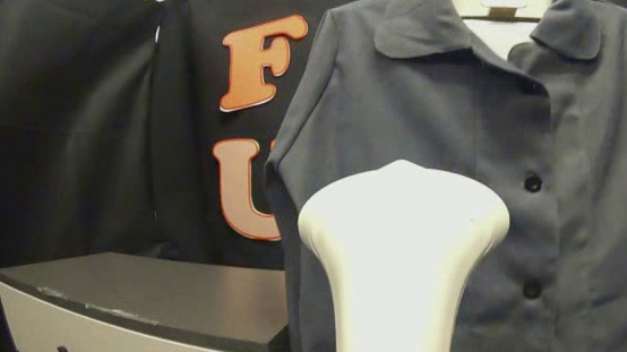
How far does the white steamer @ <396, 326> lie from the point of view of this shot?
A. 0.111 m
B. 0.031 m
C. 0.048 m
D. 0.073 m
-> A
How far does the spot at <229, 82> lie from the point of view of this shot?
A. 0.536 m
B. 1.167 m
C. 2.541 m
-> B
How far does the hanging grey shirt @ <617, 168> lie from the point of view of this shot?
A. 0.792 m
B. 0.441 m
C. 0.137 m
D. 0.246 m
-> D
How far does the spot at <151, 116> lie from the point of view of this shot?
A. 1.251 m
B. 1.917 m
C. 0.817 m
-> A
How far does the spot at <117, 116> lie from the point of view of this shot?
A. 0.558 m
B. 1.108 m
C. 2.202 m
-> B
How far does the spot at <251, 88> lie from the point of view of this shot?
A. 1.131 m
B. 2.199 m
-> A
